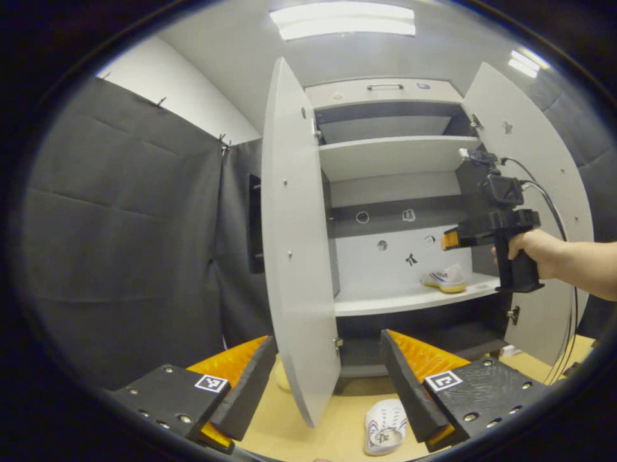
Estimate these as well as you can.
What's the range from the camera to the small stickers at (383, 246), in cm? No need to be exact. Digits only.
61
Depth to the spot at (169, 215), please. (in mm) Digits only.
782
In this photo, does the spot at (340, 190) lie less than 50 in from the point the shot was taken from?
yes
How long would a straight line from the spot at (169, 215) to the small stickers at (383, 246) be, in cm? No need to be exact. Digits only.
89
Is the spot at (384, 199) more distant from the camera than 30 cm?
yes
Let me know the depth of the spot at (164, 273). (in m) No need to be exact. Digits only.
0.71
